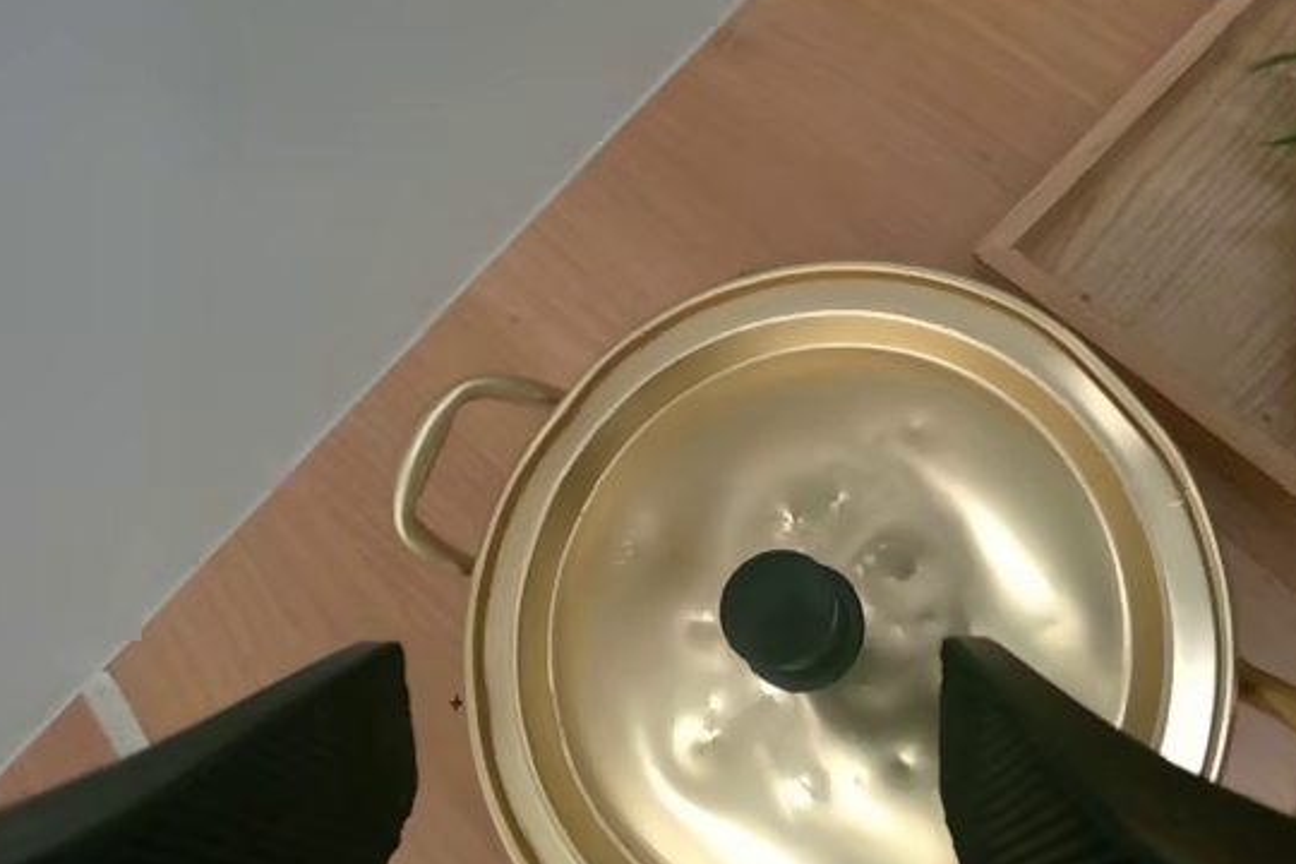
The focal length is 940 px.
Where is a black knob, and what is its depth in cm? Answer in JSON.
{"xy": [790, 615], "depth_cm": 17.9}
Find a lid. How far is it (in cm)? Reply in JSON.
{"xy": [930, 466], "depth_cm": 20.9}
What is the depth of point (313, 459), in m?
0.346
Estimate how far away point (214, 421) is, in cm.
31.0
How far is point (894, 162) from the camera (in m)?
0.314
